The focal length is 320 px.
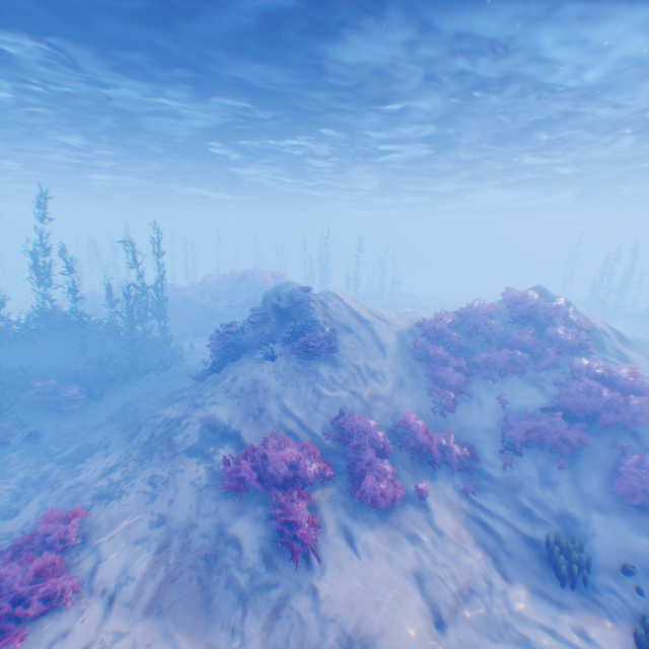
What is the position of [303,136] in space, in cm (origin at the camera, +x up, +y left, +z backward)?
(1106, 122, -1908)

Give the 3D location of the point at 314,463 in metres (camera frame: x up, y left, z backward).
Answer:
(-3.62, 0.25, -8.42)

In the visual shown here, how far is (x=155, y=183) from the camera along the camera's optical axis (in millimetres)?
33031

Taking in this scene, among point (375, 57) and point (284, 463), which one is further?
point (375, 57)

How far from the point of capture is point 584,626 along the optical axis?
252 inches

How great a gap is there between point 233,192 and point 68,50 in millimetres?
27770

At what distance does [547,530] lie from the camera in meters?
8.28

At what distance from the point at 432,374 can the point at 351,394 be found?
10.6 feet

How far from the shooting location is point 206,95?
14.1m

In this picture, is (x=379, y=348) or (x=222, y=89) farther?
(x=222, y=89)

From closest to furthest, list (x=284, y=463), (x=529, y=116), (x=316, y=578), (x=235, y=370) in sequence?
(x=316, y=578), (x=284, y=463), (x=235, y=370), (x=529, y=116)

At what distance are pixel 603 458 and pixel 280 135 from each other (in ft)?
67.5

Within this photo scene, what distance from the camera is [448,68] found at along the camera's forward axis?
11852 millimetres

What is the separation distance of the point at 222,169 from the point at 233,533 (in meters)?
27.6

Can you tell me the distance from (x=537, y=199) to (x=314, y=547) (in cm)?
4849

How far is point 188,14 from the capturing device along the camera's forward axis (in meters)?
9.24

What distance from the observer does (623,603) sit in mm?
6746

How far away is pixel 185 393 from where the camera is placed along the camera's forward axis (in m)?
12.1

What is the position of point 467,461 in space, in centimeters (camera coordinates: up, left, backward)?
(-420, -438, -991)

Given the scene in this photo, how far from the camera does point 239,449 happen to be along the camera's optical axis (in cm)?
907

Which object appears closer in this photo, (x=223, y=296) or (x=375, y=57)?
(x=375, y=57)

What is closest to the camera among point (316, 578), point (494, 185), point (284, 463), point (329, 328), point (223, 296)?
point (316, 578)

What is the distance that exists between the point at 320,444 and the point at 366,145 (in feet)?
61.9
